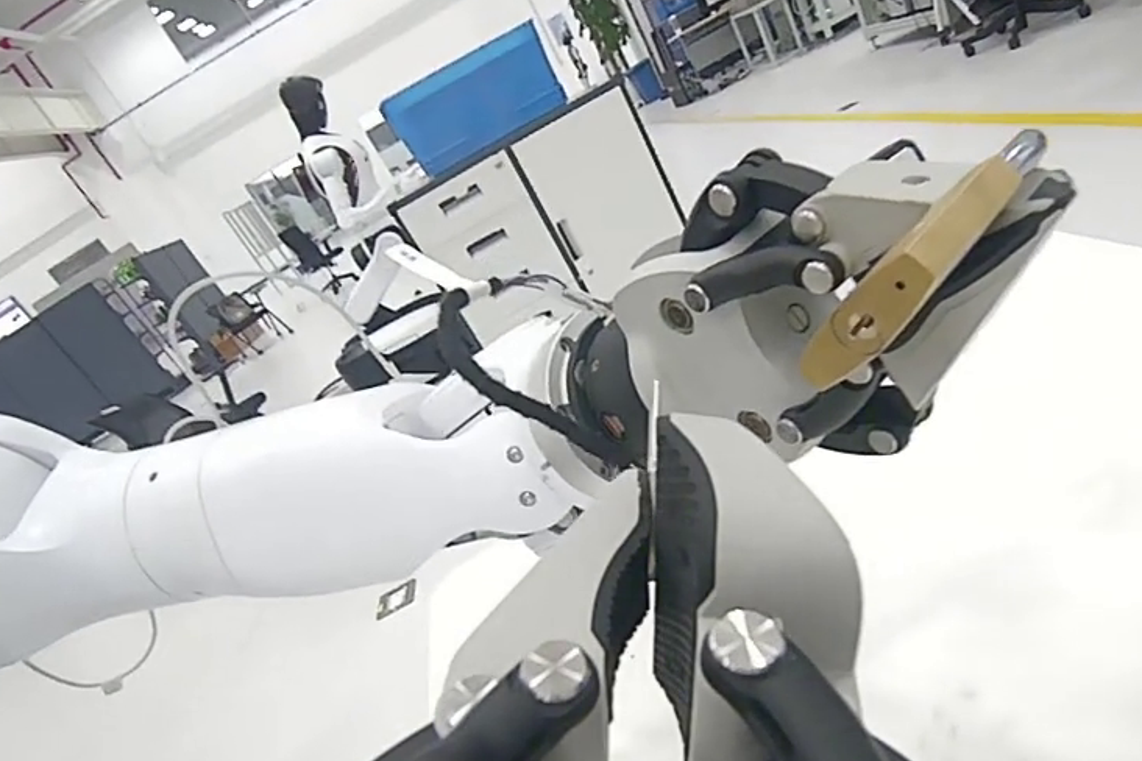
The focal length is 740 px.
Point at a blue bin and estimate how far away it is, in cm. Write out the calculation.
Position in the image: (461, 111)
Opposite edges: (405, 142), (549, 62)
Span in the image = √((549 - 405)² + (142 - 62)²) = 165 px
Real span ≈ 49.5 cm
Distance = focal length × real span / span in the image = 740 × 49.5 / 165 = 222.0 cm
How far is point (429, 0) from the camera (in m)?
6.456
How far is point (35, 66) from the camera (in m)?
5.789
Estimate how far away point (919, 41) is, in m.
5.343
